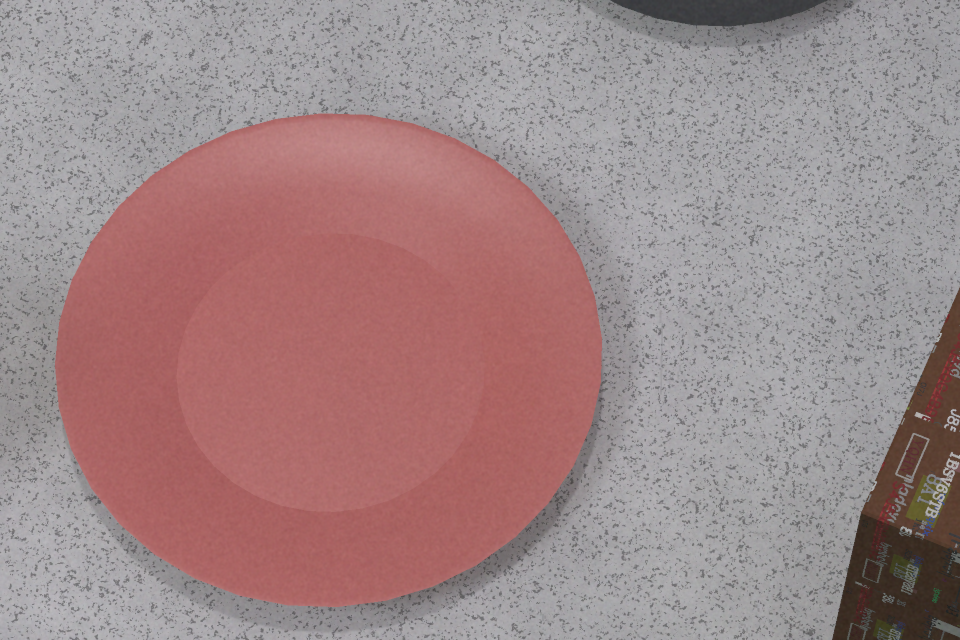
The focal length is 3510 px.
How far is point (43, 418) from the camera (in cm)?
126.1
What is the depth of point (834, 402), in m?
1.261
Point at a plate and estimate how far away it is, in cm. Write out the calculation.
Position in the image: (328, 360)
Opposite edges: (56, 351), (600, 368)
Apparent size = sqrt((600 - 56)^2 + (368 - 351)^2) = 544 px
Actual size: about 19.4 cm
Distance = focal length * actual size / apparent size = 3510 * 19.4 / 544 = 125.2 cm
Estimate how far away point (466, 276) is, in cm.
127.8
